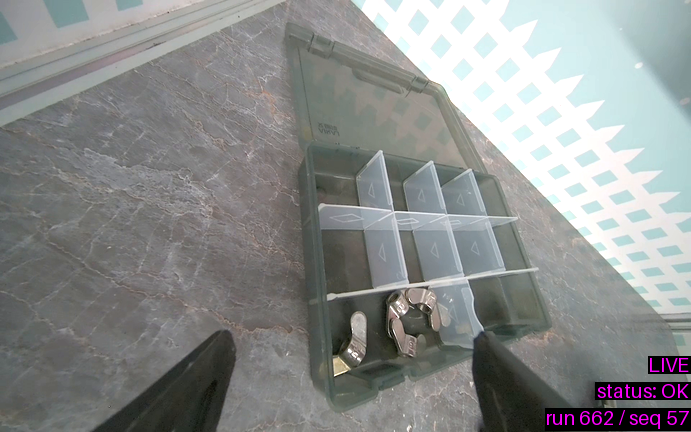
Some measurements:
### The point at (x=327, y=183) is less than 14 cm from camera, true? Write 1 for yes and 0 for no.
0

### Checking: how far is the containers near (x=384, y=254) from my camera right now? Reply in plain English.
The z-distance from the camera to the containers near (x=384, y=254) is 23.4 cm.

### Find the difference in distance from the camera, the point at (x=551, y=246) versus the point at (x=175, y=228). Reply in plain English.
In this image, the point at (x=551, y=246) is behind the point at (x=175, y=228) by roughly 27.7 cm.

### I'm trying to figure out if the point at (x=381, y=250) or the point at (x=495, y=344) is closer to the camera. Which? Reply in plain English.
Comparing the point at (x=381, y=250) and the point at (x=495, y=344), the smaller distance from the camera belongs to the point at (x=495, y=344).

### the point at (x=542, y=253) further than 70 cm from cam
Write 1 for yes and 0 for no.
0

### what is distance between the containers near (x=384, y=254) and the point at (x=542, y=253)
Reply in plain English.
In the real scene, the containers near (x=384, y=254) and the point at (x=542, y=253) are separated by 38.4 cm, point to point.

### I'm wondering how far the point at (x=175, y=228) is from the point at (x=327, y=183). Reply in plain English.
The straight-line distance between the point at (x=327, y=183) and the point at (x=175, y=228) is 14.5 cm.

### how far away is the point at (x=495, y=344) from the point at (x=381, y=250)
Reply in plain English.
The actual distance between the point at (x=381, y=250) and the point at (x=495, y=344) is close to 15.7 cm.

